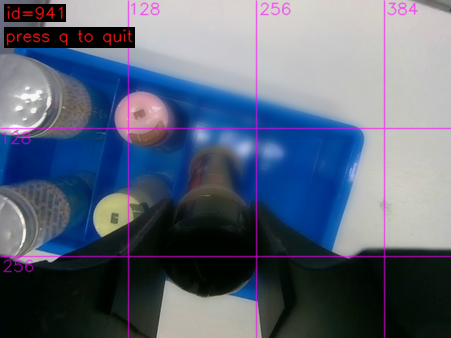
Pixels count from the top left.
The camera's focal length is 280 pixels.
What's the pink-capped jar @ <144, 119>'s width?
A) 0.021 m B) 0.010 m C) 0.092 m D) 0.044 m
D
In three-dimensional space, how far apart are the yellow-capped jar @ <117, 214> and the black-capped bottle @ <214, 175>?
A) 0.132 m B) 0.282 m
A
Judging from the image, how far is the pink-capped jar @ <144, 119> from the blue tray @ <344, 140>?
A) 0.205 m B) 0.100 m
A
